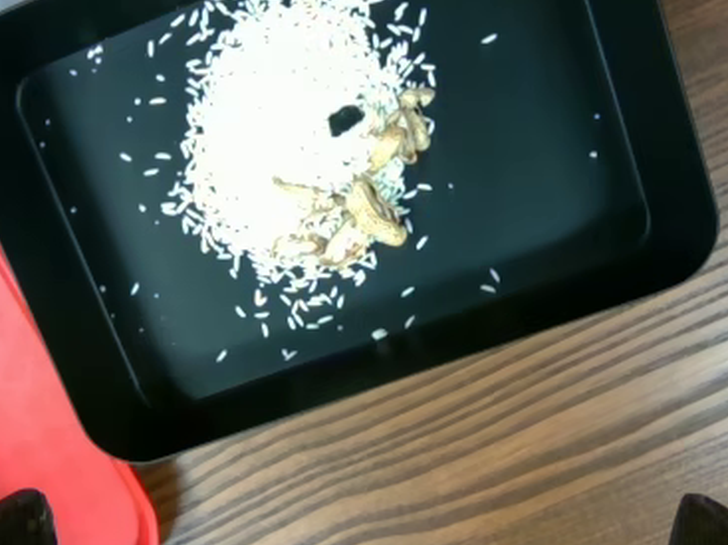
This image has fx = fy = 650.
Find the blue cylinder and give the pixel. Can't see any blue cylinder
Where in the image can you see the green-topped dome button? Not in the image
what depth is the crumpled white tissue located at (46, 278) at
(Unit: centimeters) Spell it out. Crumpled white tissue not visible
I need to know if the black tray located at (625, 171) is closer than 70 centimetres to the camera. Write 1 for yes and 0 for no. 1
